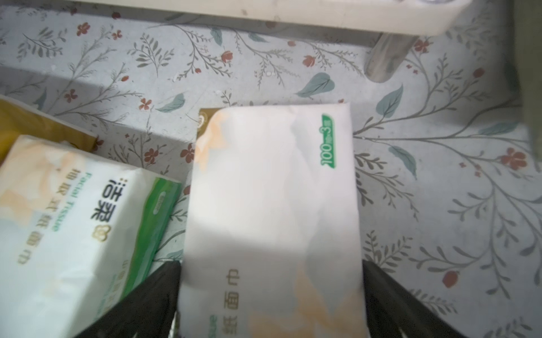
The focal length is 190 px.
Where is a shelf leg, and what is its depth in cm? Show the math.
Pixel: (384, 58)
Edges: (374, 45), (401, 63)
Size in the image = √((401 − 374)² + (63 − 45)²) = 32 px
Real size ≈ 2.3 cm
Distance = focal length × real size / size in the image = 190 × 2.3 / 32 = 13.7 cm
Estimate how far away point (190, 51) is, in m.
0.190
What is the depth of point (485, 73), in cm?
15.4
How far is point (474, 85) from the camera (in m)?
0.153
